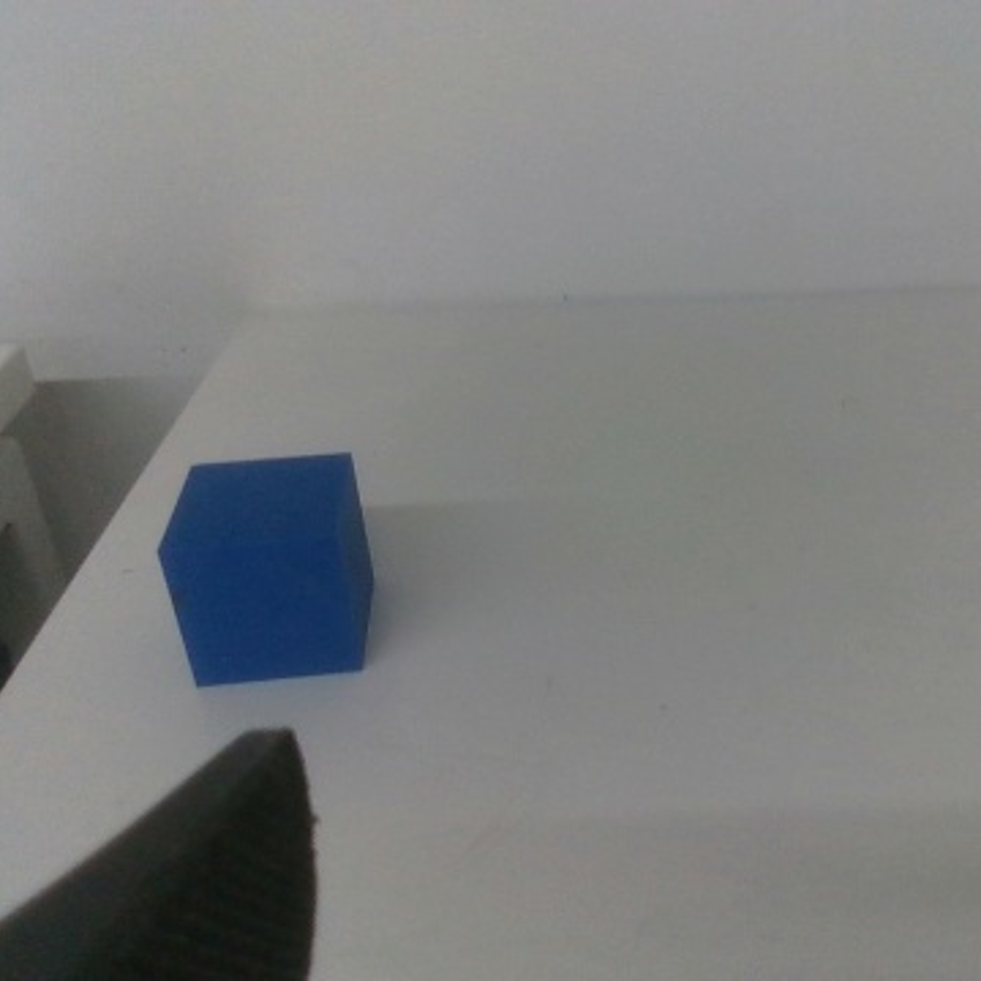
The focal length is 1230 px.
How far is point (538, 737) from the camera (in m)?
0.359
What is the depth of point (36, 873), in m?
0.320
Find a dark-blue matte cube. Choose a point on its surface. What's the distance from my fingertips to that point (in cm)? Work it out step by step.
Where the fingertips would meet: at (687, 793), depth ~ 11.9 cm
Dark-blue matte cube: at (268, 568), depth ~ 36.5 cm
Ahead = object depth - fingertip depth = 36.5 - 11.9 = 24.6 cm
Right of the fingertips ~ -11.6 cm
Down from the fingertips ~ -0.7 cm
Distance = sqrt(ahead**2 + right**2 + down**2) = sqrt(24.6**2 + (-11.6)**2 + (-0.7)**2) = 27.2 cm
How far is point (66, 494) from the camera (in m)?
0.695
